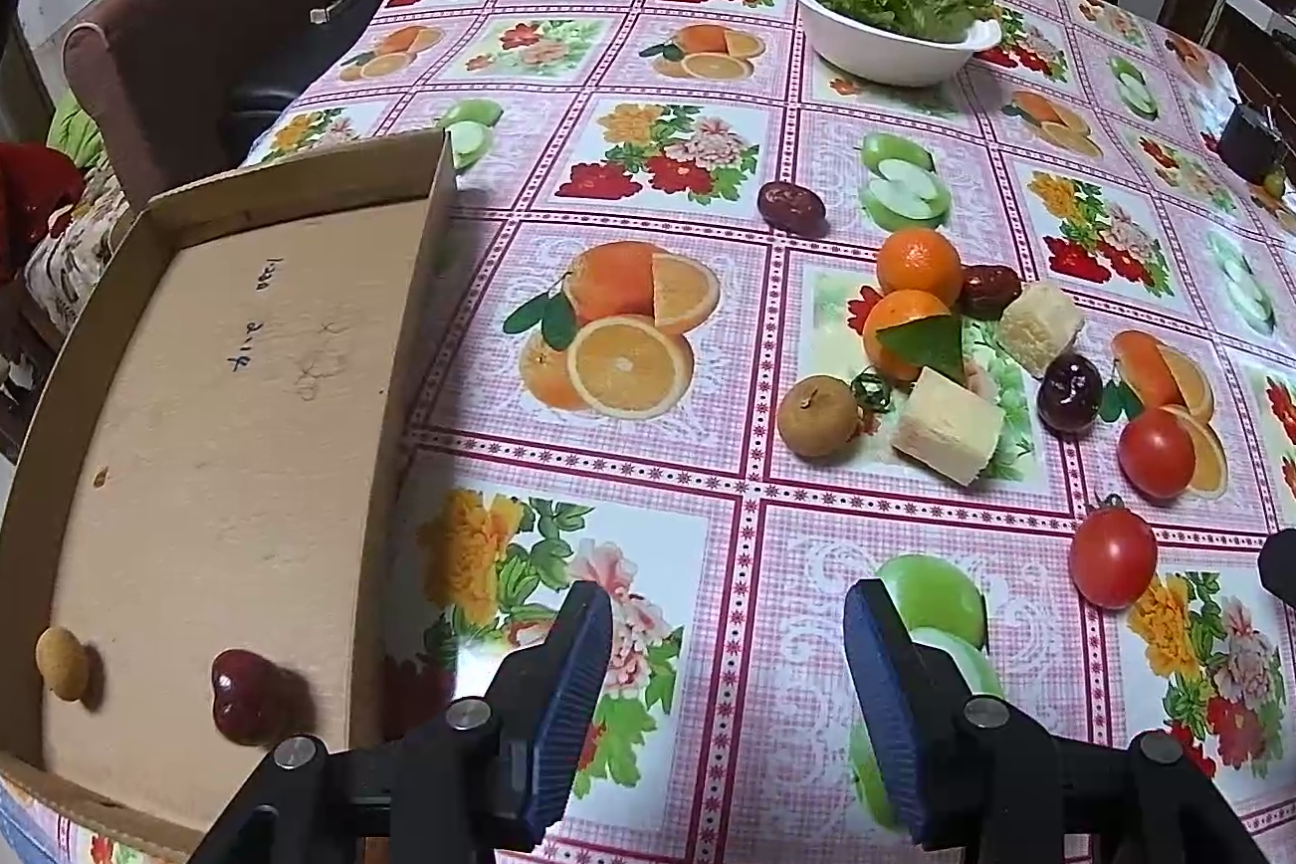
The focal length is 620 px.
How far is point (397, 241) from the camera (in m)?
0.25
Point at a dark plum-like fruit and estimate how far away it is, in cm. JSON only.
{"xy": [1068, 388], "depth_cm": 20.6}
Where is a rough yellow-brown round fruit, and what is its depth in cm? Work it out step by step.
Location: (819, 419)
Endpoints: (789, 446), (849, 386)
Apparent span = √((849 - 789)² + (446 - 386)²) = 85 px
True span ≈ 2.7 cm
Distance from the camera = focal length · true span / apparent span = 620 · 2.7 / 85 = 19.7 cm
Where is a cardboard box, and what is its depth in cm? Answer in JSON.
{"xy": [200, 496], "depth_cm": 17.3}
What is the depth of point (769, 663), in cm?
17.3
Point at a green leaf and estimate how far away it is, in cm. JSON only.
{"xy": [931, 342], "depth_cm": 20.1}
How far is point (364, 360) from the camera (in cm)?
21.3
